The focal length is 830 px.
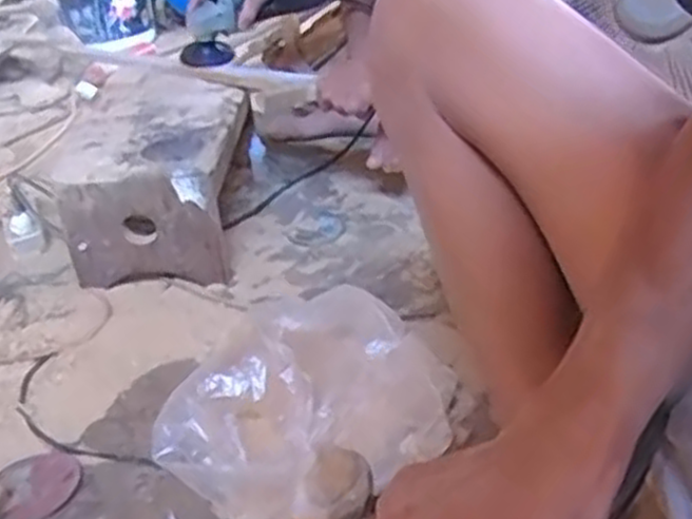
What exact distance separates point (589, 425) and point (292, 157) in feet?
4.242

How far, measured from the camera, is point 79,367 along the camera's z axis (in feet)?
3.447

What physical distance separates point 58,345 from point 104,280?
6.17 inches

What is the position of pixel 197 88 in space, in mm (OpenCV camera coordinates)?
(-246, -284, 1357)

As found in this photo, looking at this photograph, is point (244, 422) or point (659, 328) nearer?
point (659, 328)

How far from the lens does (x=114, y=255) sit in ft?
3.933

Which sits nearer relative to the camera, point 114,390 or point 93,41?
point 114,390

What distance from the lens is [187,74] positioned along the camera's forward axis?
1406mm

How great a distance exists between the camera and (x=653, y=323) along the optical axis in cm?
40.0

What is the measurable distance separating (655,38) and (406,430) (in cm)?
44.8

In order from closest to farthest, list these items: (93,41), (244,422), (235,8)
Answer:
(244,422) → (235,8) → (93,41)

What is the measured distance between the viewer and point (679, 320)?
400 mm

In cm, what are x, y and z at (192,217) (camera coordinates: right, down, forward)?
(-21.3, -5.8, 114.0)

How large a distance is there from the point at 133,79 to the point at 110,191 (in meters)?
0.357

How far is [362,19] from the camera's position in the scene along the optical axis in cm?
157.3

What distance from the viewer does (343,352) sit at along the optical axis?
0.910 meters

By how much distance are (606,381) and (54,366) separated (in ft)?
2.738

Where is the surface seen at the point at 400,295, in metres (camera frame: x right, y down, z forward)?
(0.076, 0.050, 1.156)

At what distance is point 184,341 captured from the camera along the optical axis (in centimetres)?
109.9

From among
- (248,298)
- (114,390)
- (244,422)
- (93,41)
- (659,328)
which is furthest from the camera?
(93,41)

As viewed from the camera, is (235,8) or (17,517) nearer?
(17,517)

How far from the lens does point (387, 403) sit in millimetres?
851

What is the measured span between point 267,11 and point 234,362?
756mm
